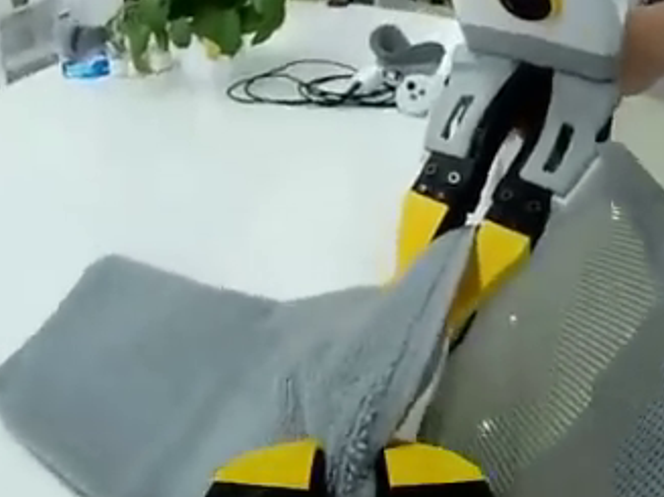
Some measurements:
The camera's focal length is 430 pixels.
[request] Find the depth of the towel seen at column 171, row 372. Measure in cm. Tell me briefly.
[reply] Its depth is about 28.3 cm.
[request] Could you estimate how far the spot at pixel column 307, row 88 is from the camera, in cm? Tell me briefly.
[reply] It's about 71.2 cm away.
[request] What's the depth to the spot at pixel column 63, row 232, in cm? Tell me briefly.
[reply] Approximately 40.3 cm.
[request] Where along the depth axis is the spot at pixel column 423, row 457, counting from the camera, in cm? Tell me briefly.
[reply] Estimated at 9.0 cm.
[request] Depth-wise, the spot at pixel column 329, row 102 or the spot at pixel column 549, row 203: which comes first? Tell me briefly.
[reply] The spot at pixel column 549, row 203, it seems.
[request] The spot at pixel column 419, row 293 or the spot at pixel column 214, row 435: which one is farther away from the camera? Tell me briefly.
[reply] It would be the spot at pixel column 214, row 435.
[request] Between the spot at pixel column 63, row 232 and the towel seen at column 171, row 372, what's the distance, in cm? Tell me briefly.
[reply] Roughly 23.8 cm in a straight line.
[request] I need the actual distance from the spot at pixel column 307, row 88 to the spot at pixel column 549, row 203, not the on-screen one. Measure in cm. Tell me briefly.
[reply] approx 62.7 cm
